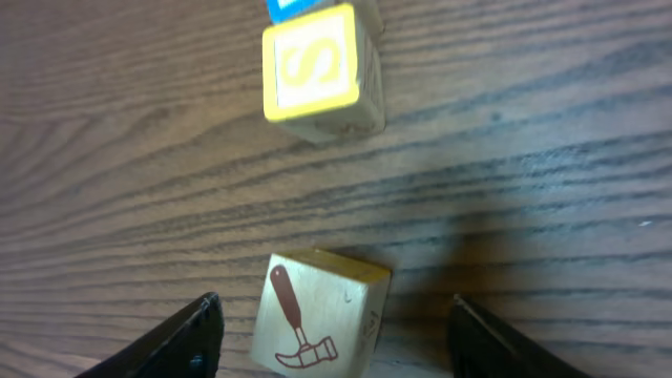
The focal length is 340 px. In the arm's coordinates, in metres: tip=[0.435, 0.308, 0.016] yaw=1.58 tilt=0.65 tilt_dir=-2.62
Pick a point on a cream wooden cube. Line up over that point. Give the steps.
Cream wooden cube: pixel (322, 83)
Where the gripper would land: (332, 312)
Error right in the picture: about 0.000 m
Error up in the picture: about 0.063 m
Picture right, in the arm's axes = (cos(yaw), sin(yaw)) = (cos(1.58), sin(1.58)) = (-0.009, 1.000)
Picture up, in the arm's axes = (-sin(yaw), cos(yaw)) = (-1.000, -0.009)
Move = error right * picture right + error up * picture up = 0.000 * (-0.009, 1.000) + 0.063 * (-1.000, -0.009) = (-0.063, -0.001) m
Goal = tip + move = (0.435, 0.308) + (-0.063, -0.001) = (0.372, 0.307) m
Distance to move = sqrt((-0.063)^2 + (-0.001)^2) = 0.063 m
Lined up to begin with (within 0.02 m)? 0.063 >= 0.02, so no
